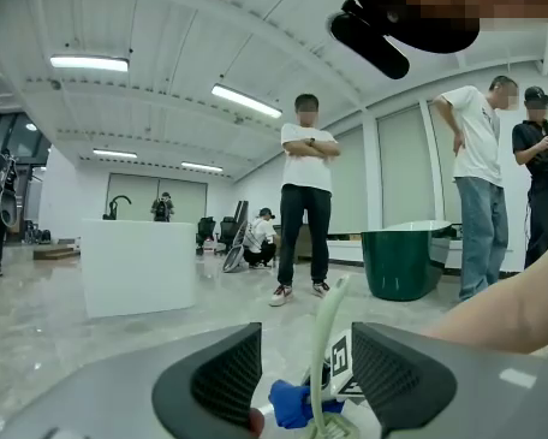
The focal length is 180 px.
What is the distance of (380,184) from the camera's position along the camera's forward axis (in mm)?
2499

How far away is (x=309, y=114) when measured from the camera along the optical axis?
4.235 ft

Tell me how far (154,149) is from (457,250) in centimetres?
618.4

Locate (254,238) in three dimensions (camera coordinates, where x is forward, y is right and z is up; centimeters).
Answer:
(274.9, -30.4, -28.8)

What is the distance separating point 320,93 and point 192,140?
3176 mm

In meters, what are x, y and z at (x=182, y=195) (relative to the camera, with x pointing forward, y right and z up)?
(5.554, -2.882, 0.777)

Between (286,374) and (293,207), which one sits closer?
(286,374)

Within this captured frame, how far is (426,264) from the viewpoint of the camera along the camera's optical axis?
36.54 inches

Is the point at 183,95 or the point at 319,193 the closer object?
the point at 319,193

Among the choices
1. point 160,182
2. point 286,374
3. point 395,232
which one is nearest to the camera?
point 286,374

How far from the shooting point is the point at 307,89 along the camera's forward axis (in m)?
2.582

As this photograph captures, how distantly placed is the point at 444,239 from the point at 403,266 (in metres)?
0.563

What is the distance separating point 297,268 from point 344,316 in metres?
1.730

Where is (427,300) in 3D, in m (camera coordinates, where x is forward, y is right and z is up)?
(0.920, 1.077, -0.565)

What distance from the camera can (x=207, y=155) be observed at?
4.904 m

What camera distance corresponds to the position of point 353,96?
2391 mm

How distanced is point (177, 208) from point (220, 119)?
11.214ft

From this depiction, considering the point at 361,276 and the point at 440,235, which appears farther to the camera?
the point at 361,276

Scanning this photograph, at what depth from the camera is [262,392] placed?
0.404 meters

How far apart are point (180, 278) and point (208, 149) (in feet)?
14.719

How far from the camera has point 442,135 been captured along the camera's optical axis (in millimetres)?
1754

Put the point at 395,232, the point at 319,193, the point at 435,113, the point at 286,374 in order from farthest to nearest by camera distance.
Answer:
the point at 435,113
the point at 319,193
the point at 395,232
the point at 286,374

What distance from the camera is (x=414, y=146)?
6.961ft
